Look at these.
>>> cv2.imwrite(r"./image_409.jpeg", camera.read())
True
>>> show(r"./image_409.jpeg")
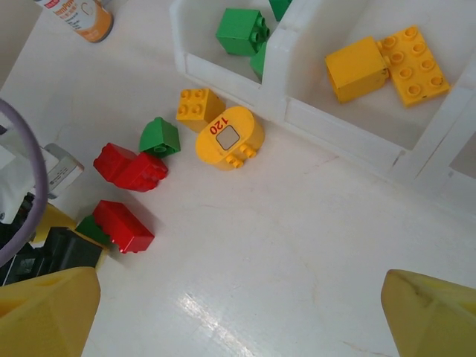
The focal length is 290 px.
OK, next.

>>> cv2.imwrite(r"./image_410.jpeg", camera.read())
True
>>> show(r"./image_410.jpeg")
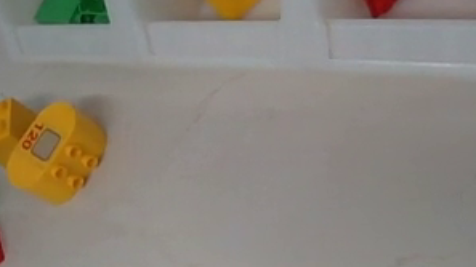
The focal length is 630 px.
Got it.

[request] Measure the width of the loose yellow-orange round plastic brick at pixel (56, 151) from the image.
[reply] 5.0 centimetres
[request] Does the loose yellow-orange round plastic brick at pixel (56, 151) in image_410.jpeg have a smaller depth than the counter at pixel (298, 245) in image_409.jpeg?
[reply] no
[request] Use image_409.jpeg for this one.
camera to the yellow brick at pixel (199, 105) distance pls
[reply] 27.4 centimetres
